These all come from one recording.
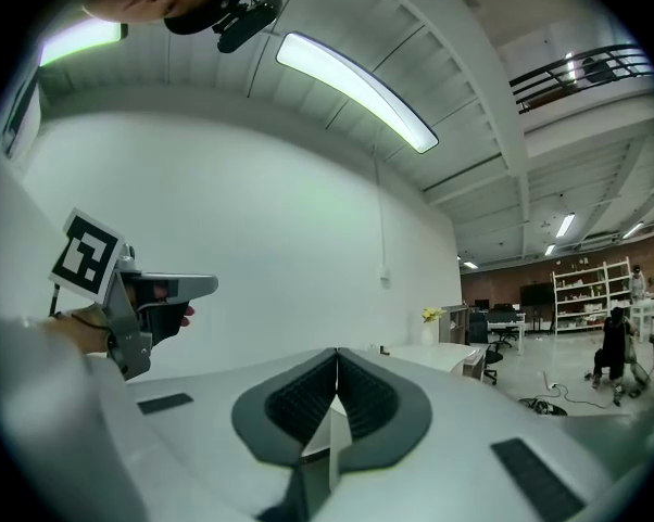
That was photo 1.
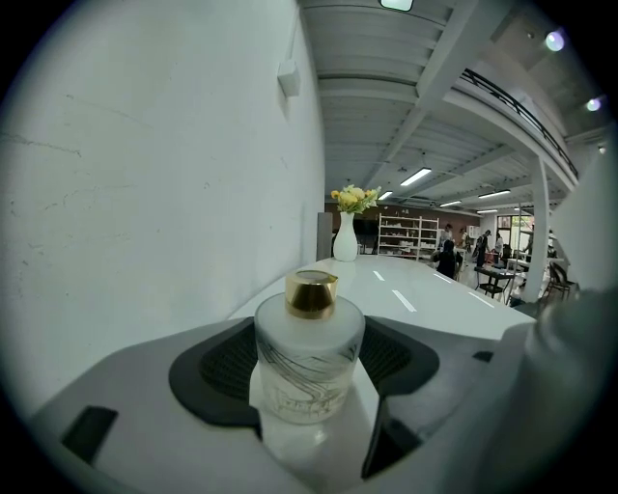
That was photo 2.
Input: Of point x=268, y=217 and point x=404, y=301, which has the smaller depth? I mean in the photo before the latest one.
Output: Point x=268, y=217, it seems.
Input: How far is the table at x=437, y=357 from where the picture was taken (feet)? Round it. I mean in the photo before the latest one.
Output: Approximately 3 ft.
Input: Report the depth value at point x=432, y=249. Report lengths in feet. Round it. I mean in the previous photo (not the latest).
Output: I'd say 6 ft.
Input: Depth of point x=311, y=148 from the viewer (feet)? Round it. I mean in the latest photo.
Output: Point x=311, y=148 sits about 3 ft away.
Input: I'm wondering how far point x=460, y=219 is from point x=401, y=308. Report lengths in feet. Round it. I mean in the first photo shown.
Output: I get 8 ft.
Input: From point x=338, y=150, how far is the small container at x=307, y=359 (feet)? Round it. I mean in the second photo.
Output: 12 ft or so.
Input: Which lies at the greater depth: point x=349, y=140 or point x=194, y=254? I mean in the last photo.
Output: Point x=349, y=140 lies farther out.
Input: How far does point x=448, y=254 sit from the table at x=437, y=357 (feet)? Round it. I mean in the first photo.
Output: approx 6 ft
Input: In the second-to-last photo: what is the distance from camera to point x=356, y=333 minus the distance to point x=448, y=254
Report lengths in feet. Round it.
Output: Approximately -4 ft.
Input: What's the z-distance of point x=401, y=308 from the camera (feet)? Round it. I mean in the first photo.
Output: Somewhere near 4 ft.
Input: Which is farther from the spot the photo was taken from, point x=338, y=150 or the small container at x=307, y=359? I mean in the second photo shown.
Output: Point x=338, y=150 is the farther one.
